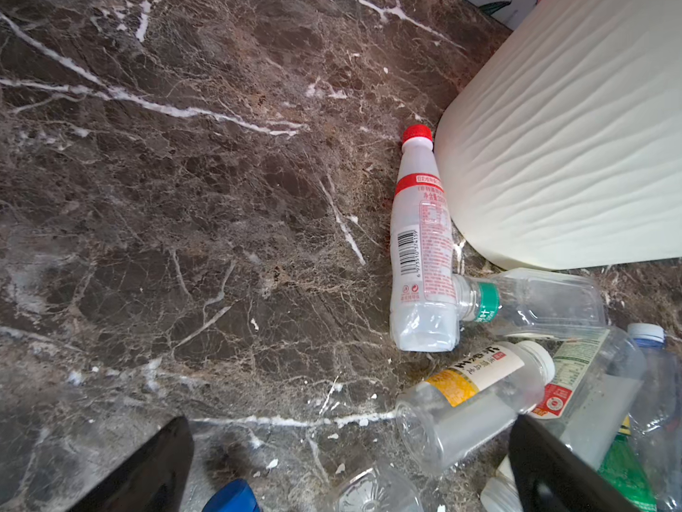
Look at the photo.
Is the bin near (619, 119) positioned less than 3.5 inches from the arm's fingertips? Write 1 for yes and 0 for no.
0
